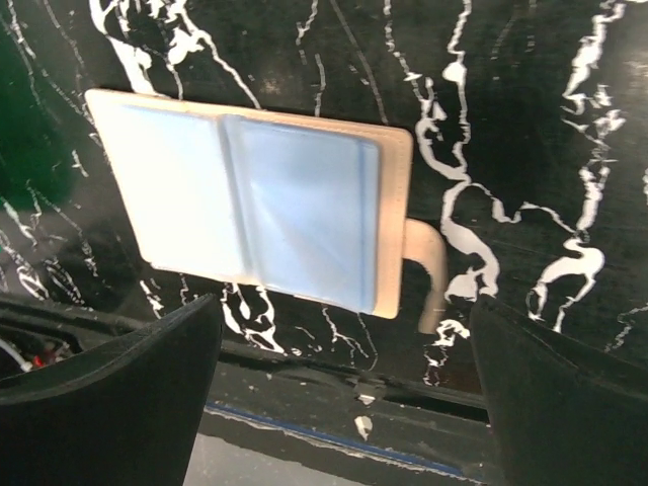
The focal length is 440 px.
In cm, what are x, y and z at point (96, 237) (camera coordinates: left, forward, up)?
(14.8, 29.5, 0.4)

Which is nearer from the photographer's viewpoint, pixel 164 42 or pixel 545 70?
pixel 545 70

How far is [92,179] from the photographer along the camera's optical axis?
0.261 metres

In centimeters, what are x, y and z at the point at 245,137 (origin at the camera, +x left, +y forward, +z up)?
(3.3, 19.2, 4.5)

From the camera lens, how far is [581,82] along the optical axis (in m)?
0.135

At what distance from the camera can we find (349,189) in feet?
0.603

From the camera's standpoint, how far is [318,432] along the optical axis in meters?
0.342

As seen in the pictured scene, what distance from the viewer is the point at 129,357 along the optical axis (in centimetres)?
9.2

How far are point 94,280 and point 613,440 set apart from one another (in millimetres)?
341

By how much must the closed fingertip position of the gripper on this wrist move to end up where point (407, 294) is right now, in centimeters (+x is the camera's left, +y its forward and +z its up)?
(-3.5, 6.9, -0.5)

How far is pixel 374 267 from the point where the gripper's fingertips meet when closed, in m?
0.060

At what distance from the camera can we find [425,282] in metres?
0.209

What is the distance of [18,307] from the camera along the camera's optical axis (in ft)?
1.358

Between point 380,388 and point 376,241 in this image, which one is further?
point 380,388

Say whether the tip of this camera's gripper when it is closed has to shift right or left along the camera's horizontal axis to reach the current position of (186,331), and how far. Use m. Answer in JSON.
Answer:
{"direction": "left", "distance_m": 0.042}

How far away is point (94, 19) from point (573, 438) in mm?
229

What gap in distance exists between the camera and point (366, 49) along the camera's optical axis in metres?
0.157

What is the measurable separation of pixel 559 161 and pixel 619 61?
0.036m

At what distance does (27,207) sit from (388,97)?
0.266 metres

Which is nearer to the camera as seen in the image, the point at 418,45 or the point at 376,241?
the point at 418,45

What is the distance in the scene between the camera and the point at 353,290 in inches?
8.60

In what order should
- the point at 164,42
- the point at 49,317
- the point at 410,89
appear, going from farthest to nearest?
the point at 49,317 → the point at 164,42 → the point at 410,89

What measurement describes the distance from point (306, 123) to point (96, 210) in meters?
0.167

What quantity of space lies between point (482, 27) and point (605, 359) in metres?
0.107

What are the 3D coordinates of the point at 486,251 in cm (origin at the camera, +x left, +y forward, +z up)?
(-7.0, 18.6, -0.4)

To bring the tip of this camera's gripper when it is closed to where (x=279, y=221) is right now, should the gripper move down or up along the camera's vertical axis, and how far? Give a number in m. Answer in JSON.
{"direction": "up", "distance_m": 0.031}

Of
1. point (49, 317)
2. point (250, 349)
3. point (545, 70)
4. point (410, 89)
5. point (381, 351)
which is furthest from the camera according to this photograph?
point (49, 317)
